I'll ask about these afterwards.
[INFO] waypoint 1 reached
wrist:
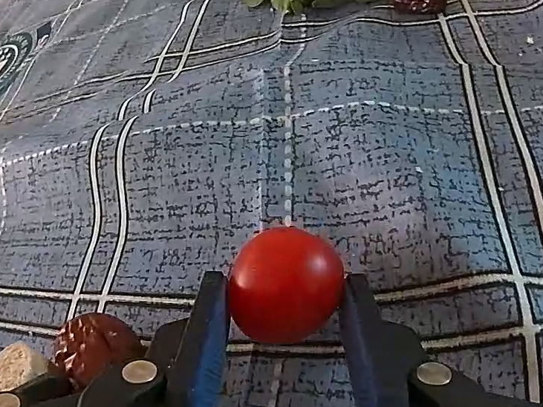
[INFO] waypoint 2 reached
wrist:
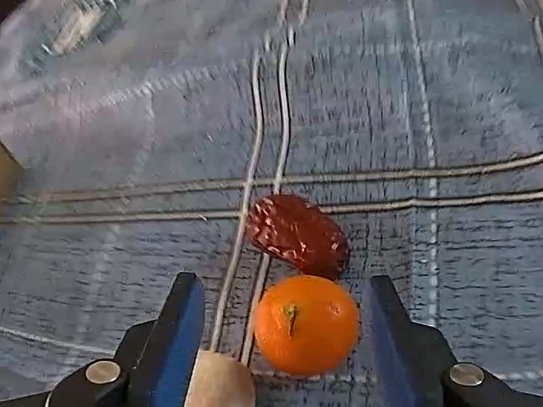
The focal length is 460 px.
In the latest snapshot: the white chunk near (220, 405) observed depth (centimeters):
13
